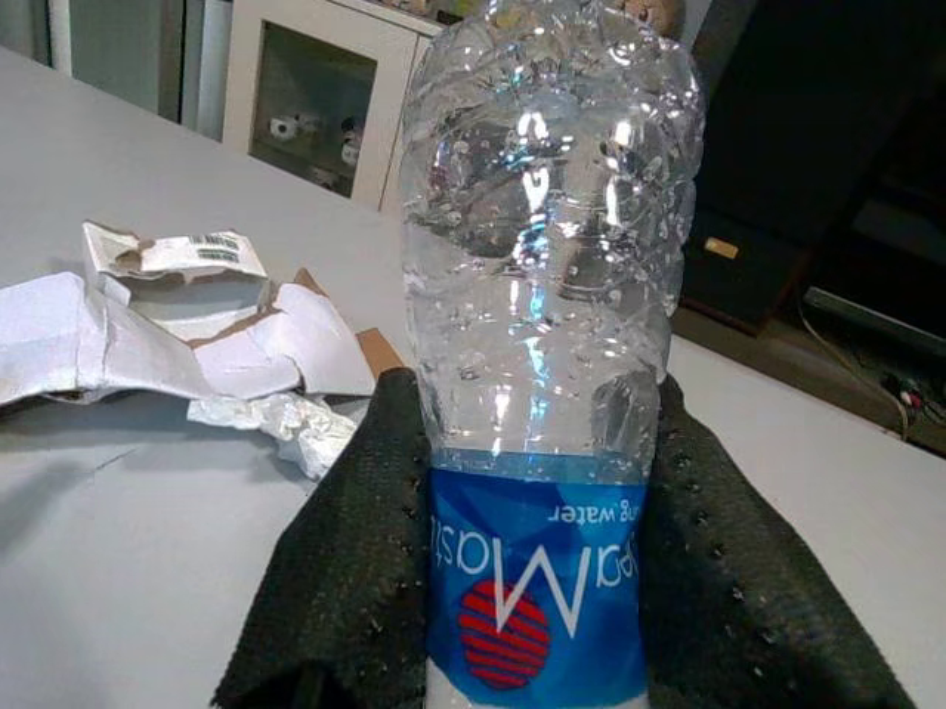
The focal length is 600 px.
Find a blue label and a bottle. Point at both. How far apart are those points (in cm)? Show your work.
Blue label: pixel (534, 560), depth ≈ 6.3 cm
Bottle: pixel (553, 117), depth ≈ 7.6 cm
Offset across the image ≈ 5.1 cm
Depth offset = 7.6 - 6.3 = 1.3 cm
Straight-line distance = sqrt(offset across the image^2 + depth offset^2) = sqrt(5.1^2 + 1.3^2) = 5.3 cm
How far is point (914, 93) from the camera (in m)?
0.826
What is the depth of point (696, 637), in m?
0.060
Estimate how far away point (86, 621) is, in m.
0.208
